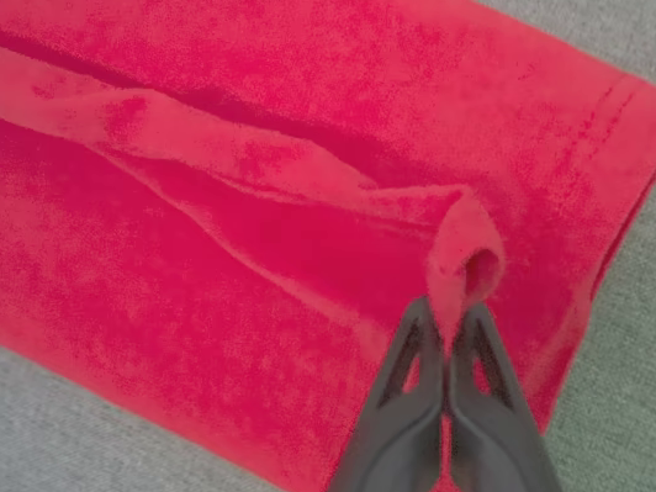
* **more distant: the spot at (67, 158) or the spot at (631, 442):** the spot at (67, 158)
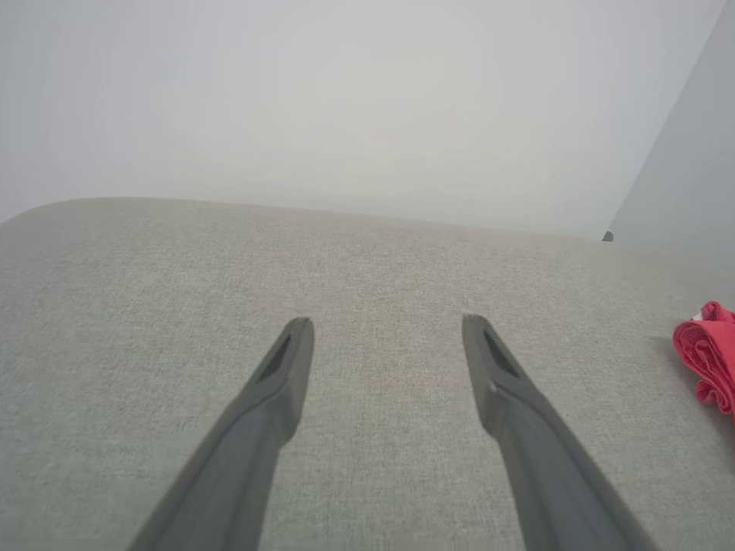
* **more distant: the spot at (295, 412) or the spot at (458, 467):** the spot at (458, 467)
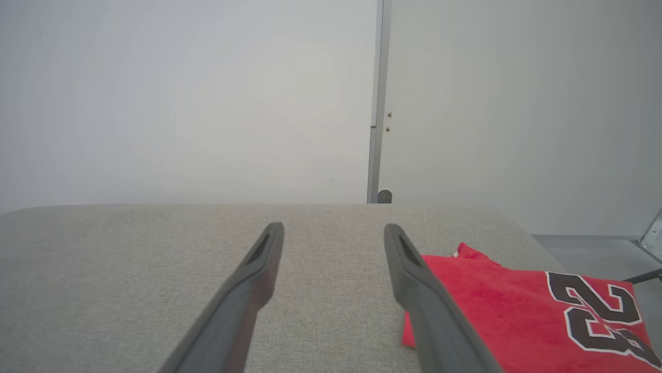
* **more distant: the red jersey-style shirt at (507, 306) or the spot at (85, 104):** the spot at (85, 104)
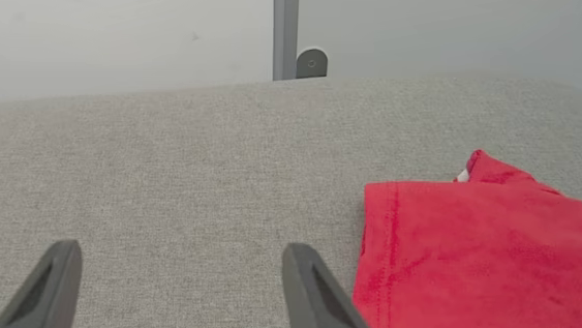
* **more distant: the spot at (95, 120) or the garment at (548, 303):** the spot at (95, 120)
